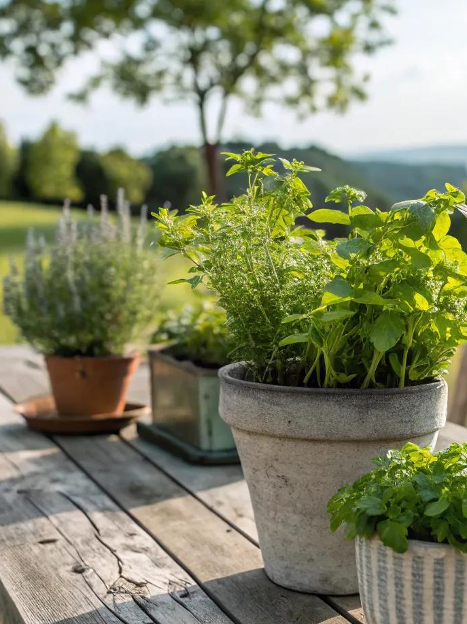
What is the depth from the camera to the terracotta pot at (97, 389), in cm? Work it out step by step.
Edge pixels: (44, 361), (139, 361)
Actual span across the line of sight ≈ 26.0 cm
Apparent span = 139 - 44 = 95 px
Focal length ≈ 910 px
Distance from the camera = focal length * actual span / apparent span = 910 * 26.0 / 95 = 249.1 cm
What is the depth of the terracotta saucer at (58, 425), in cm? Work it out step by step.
Edge pixels: (17, 408), (142, 418)
Actual span across the line of sight ≈ 34.6 cm
Apparent span = sqrt((142 - 17)^2 + (418 - 408)^2) = 125 px
Distance from the camera = focal length * actual span / apparent span = 910 * 34.6 / 125 = 251.9 cm
